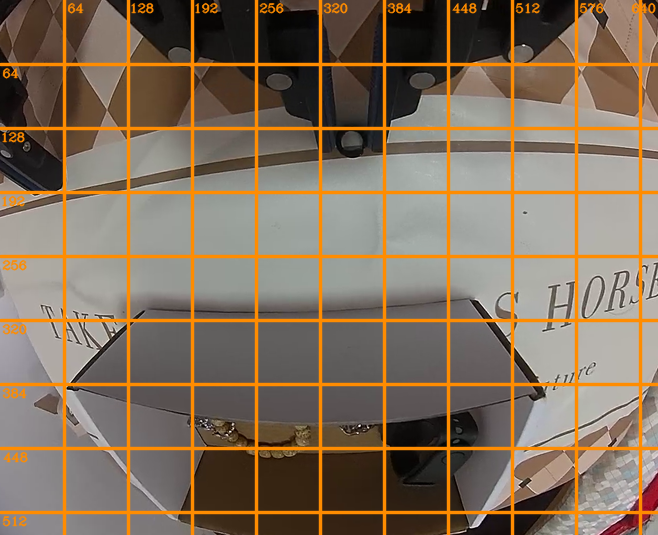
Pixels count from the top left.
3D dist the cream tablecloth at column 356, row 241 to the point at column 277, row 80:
0.080 m
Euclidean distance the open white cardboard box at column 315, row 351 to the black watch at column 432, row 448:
0.068 m
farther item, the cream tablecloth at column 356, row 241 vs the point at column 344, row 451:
the point at column 344, row 451
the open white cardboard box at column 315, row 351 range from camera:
0.120 m
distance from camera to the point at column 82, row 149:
0.129 m
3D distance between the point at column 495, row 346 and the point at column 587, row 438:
0.243 m
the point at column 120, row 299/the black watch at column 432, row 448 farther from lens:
the point at column 120, row 299
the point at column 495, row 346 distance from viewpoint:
0.108 m
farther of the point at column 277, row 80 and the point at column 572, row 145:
the point at column 572, row 145
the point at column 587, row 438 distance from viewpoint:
0.198 m
